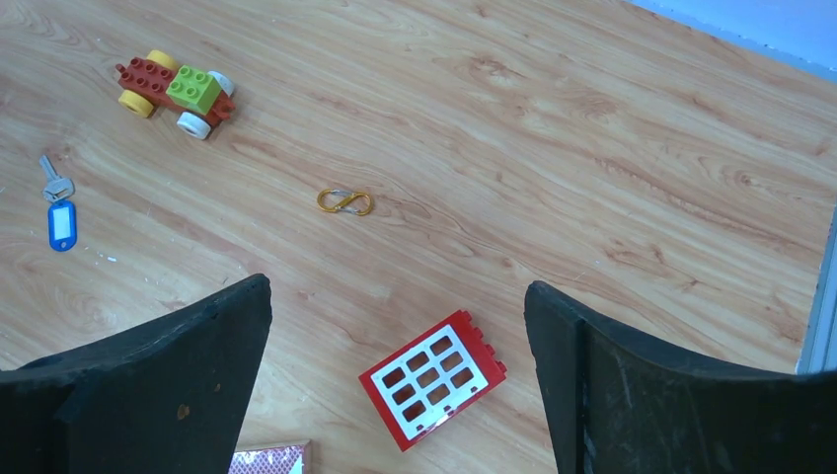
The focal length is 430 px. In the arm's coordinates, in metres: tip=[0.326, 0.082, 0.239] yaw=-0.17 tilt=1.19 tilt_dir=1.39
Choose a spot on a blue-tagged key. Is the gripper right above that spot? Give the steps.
Blue-tagged key: at (62, 209)
Going straight down, the gripper lands at: (398, 336)
Offset right in the image ~ -0.312 m
Offset up in the image ~ 0.111 m
Image right, in the arm's axes = (cos(yaw), sin(yaw)) = (cos(-0.17), sin(-0.17)) = (0.986, -0.169)
Image up, in the arm's axes = (-sin(yaw), cos(yaw)) = (0.169, 0.986)
Move = offset right * image right + offset up * image up = -0.312 * (0.986, -0.169) + 0.111 * (0.169, 0.986) = (-0.289, 0.162) m
Goal = tip + move = (0.326, 0.082) + (-0.289, 0.162) = (0.037, 0.244) m
Length of the move = sqrt((-0.289)**2 + 0.162**2) = 0.331 m
Lined up (within 0.02 m)? 0.331 >= 0.02, so no
